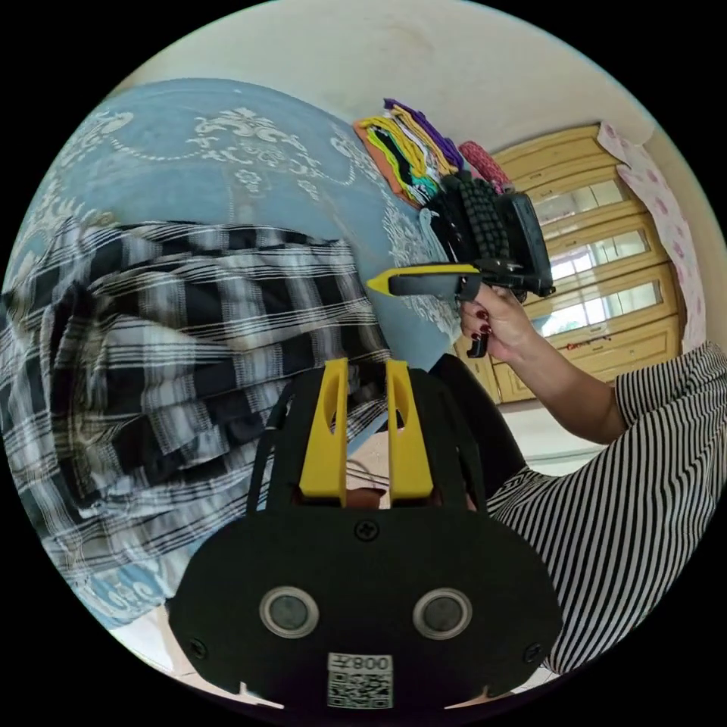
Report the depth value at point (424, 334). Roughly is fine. It's about 48 cm away.
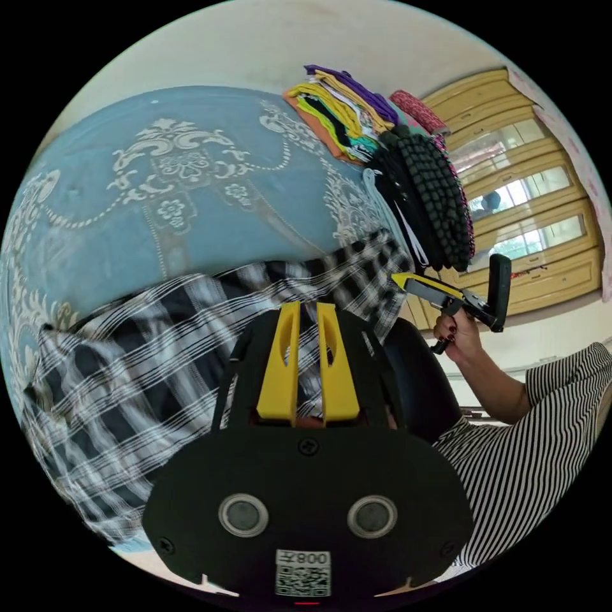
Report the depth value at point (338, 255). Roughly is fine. It's about 36 cm away.
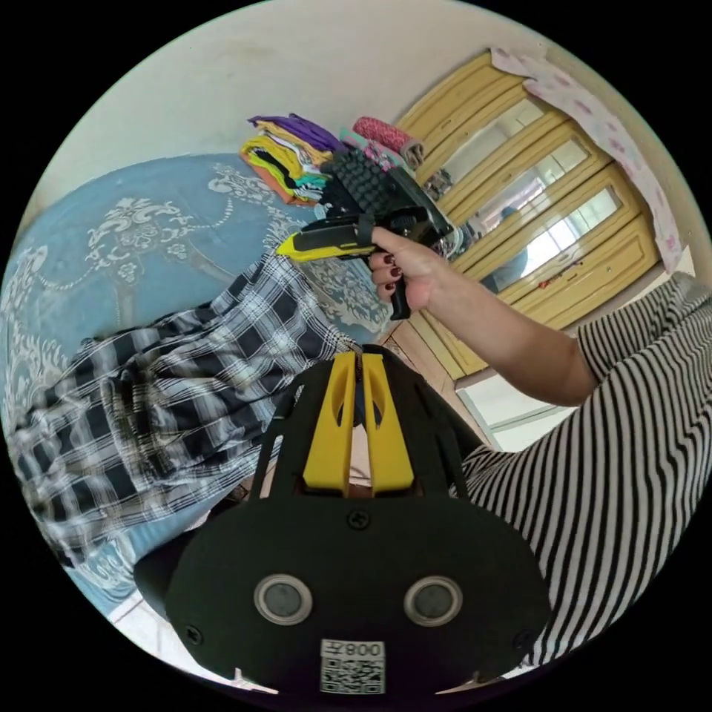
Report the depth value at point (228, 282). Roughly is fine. It's about 37 cm away.
